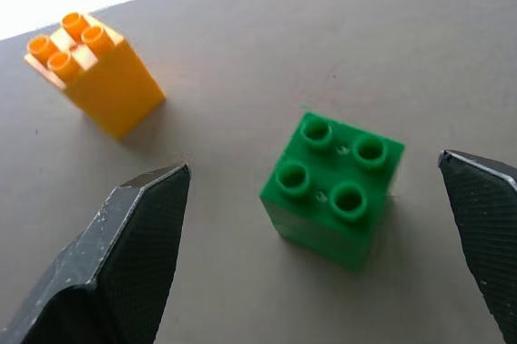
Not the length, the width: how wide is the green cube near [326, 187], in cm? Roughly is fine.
3
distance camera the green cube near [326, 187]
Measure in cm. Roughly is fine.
9
